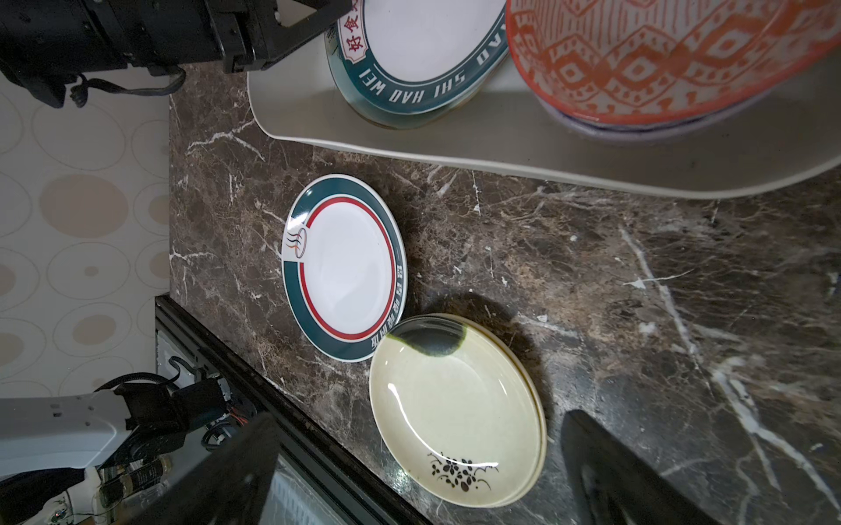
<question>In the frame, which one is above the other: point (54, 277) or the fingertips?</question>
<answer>Point (54, 277).</answer>
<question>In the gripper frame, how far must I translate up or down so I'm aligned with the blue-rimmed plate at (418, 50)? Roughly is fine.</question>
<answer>Up by 12cm.</answer>
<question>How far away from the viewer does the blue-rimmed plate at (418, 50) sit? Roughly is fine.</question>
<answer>23cm.</answer>
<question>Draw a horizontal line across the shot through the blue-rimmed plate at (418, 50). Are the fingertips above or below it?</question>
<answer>Below.</answer>
